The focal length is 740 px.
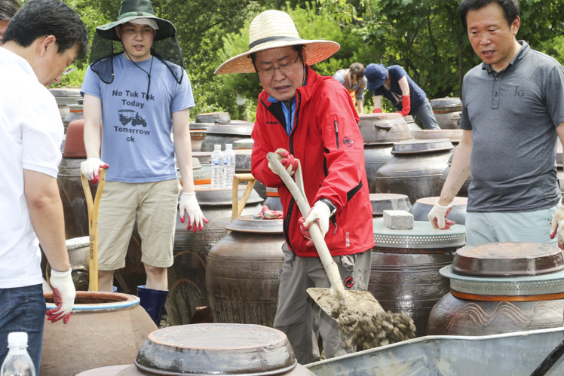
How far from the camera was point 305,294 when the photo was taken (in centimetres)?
357

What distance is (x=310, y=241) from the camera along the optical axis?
3.29 metres

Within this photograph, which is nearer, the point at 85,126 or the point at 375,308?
the point at 375,308

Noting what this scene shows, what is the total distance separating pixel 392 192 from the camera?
698 cm

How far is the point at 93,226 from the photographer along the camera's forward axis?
396cm

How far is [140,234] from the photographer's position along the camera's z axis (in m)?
4.74

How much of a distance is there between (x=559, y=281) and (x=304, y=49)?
165 cm

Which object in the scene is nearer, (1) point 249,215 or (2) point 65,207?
(1) point 249,215

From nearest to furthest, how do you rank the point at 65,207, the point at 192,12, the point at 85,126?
the point at 85,126
the point at 65,207
the point at 192,12

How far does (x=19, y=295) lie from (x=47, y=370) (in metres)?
0.67

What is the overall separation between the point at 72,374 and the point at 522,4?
482 inches

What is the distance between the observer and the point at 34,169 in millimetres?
2396

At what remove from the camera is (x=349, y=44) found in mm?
17484

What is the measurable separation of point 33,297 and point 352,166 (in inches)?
55.8

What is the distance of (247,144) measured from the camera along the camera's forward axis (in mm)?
8562

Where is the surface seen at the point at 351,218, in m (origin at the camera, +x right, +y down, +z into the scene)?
(0.31, 0.14, 3.33)

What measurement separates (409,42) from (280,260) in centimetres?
1354

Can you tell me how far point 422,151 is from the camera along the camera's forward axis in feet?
22.9

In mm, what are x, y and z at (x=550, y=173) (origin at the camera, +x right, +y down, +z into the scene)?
(1368, -73, 3758)

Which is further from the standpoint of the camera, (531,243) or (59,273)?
(531,243)

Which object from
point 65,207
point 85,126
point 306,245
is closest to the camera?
point 306,245

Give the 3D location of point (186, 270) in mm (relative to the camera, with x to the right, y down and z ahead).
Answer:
(-716, 623, 5543)

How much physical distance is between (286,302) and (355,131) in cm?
90
